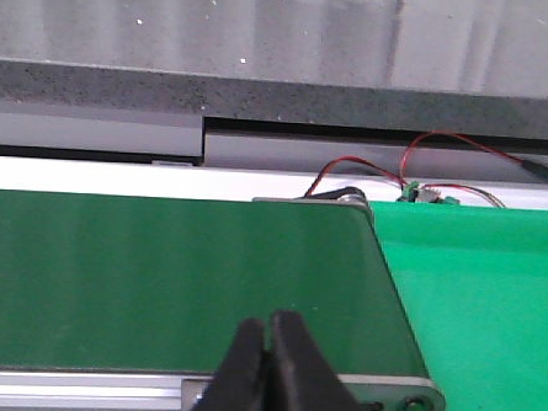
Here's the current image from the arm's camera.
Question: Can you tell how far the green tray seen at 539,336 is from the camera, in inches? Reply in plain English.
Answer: Along the camera's viewing axis, the green tray seen at 539,336 is 15.2 inches out.

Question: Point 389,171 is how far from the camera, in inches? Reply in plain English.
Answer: Point 389,171 sits 22.2 inches from the camera.

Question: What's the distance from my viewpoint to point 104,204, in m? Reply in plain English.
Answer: Measured from the camera, point 104,204 is 0.368 meters away.

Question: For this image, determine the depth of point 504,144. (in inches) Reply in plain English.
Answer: The distance from the camera to point 504,144 is 21.9 inches.

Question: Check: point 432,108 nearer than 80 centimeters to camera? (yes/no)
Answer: yes

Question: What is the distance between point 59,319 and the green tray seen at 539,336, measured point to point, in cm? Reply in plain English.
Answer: Measured point to point, point 59,319 and the green tray seen at 539,336 are 28.9 centimeters apart.

